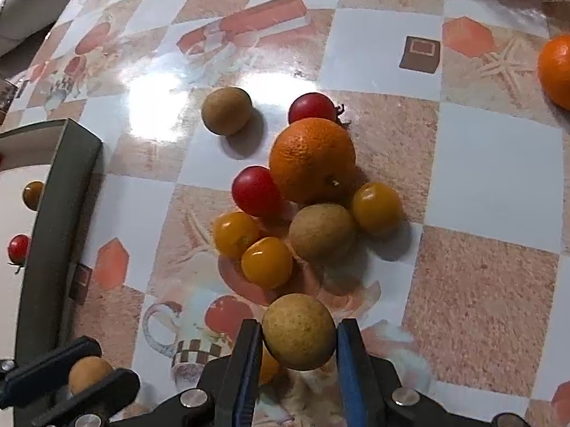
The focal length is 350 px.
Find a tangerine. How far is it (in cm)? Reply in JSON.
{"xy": [313, 157], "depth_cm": 13.2}
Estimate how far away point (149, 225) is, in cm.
19.1
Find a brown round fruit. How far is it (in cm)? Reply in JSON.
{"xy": [297, 326], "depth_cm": 11.3}
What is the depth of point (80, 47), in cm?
27.1
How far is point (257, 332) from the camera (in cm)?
11.3
